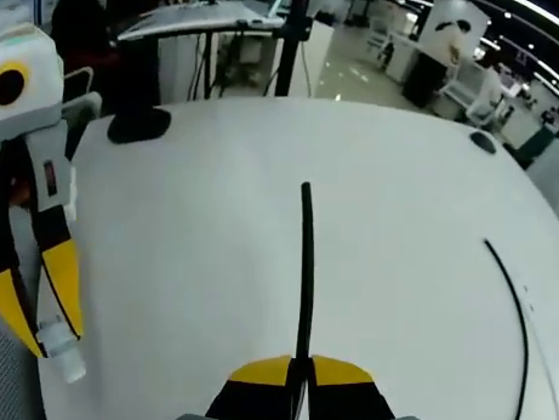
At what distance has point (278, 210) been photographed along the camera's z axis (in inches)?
10.55

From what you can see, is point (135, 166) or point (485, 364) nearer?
point (485, 364)

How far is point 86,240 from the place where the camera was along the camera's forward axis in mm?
205

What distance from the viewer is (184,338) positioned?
0.169 metres

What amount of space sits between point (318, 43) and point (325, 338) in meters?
1.978

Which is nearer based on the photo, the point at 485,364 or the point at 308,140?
the point at 485,364

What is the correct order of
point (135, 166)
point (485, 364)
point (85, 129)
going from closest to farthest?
point (485, 364) → point (135, 166) → point (85, 129)

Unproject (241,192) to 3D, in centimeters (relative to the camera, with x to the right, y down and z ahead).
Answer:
(-4.1, -1.9, 27.7)

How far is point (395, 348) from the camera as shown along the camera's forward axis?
0.185 meters

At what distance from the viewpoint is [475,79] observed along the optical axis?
6.060 ft

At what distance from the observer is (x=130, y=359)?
14.7 cm

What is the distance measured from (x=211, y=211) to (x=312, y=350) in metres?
0.161

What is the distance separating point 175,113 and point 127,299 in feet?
0.980

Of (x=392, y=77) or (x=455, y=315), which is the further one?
(x=392, y=77)

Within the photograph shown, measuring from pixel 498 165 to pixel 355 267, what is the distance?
0.649 m

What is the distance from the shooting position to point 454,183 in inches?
14.97

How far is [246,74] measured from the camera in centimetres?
216.7

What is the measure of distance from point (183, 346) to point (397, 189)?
316 millimetres

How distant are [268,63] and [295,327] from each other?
2185 mm

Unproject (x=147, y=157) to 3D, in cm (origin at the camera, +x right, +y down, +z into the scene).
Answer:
(-16.9, -7.0, 29.3)

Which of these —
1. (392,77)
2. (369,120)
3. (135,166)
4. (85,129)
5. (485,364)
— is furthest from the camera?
(392,77)

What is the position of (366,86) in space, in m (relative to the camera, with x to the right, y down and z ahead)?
(1.049, -1.545, 2.785)

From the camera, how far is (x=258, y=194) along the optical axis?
278 mm
